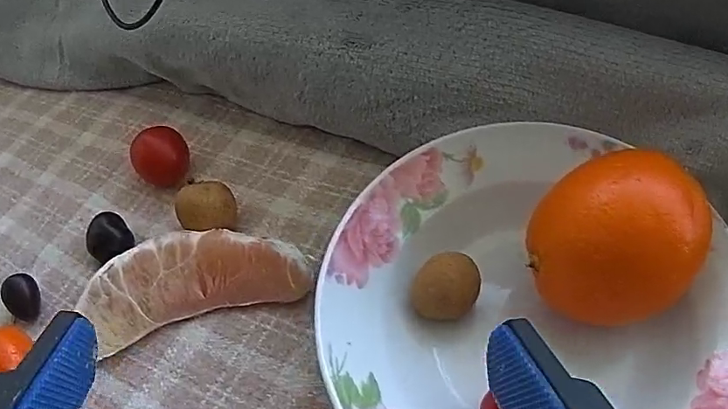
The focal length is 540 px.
> From the camera's view, can you rule out the small tan ball-shaped fruit at x=447, y=284 being to the right of the orange at x=621, y=232?
Yes
> From a fixed spot the same distance from both, which of the small tan ball-shaped fruit at x=447, y=284 or the orange at x=621, y=232 would need less zoom to fill the frame?
The orange
> Is a leftward sweep from the image centre the one that risks meeting the red cherry tomato at x=160, y=157?
Yes
> Suppose the red cherry tomato at x=160, y=157 gets bumped rightward in the photo. Does that move it toward the centre?
Yes
> If the only one of the orange at x=621, y=232 and the red cherry tomato at x=160, y=157 left unmoved is the one nearest the lens, is the orange at x=621, y=232 left unmoved?
Yes
> With sorted(objs, key=lambda o: o.x), would the orange at x=621, y=232 appear after or before a detection at the image's centre column?
After
